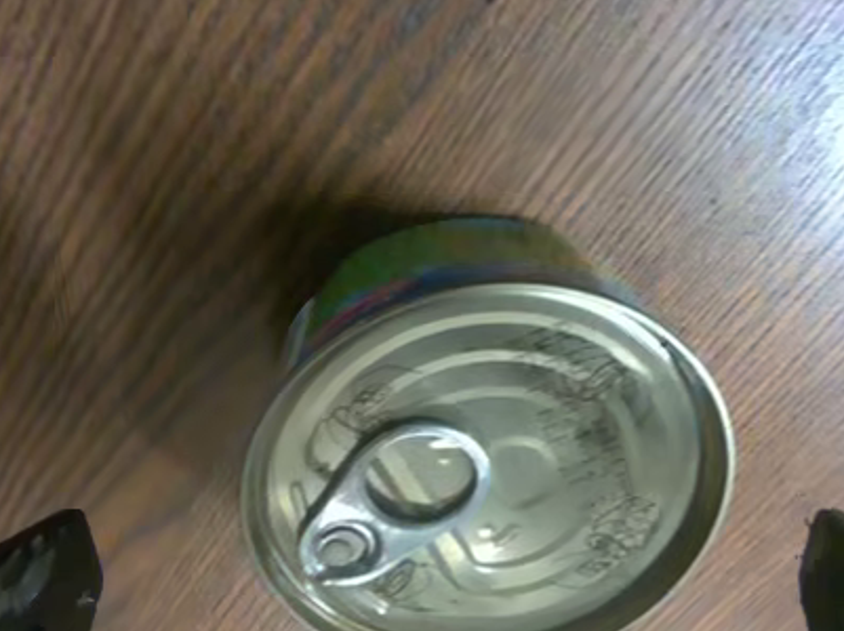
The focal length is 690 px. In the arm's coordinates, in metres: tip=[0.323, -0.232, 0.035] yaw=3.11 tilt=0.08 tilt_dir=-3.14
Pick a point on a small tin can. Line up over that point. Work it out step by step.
Small tin can: at (487, 480)
Spot straight below the gripper: (447, 484)
Gap right in the picture: about 0.006 m
Gap up in the picture: about 0.000 m
Picture right, in the arm's axes = (cos(yaw), sin(yaw)) = (cos(3.11), sin(3.11)) = (-1.000, 0.032)
Picture up, in the arm's axes = (-sin(yaw), cos(yaw)) = (-0.032, -1.000)
Move = gap right * picture right + gap up * picture up = 0.006 * (-1.000, 0.032) + 0.000 * (-0.032, -1.000) = (-0.006, 0.000) m
Goal = tip + move = (0.323, -0.232) + (-0.006, 0.000) = (0.317, -0.232) m
Distance to move = sqrt((-0.006)^2 + 0.000^2) = 0.006 m
Lined up before the move (within 0.02 m)? 0.006 < 0.02, so yes
